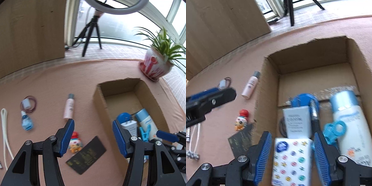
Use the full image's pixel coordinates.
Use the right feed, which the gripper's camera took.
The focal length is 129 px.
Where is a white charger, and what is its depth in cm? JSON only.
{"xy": [296, 121], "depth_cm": 18.3}
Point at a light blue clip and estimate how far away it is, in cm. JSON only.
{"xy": [333, 128], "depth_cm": 16.0}
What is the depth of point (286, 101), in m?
0.240
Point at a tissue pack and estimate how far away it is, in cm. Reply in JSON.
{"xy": [291, 163], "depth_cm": 16.0}
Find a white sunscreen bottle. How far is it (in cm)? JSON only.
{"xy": [351, 123], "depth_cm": 15.4}
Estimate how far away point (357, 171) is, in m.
0.062
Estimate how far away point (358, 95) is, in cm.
19.3
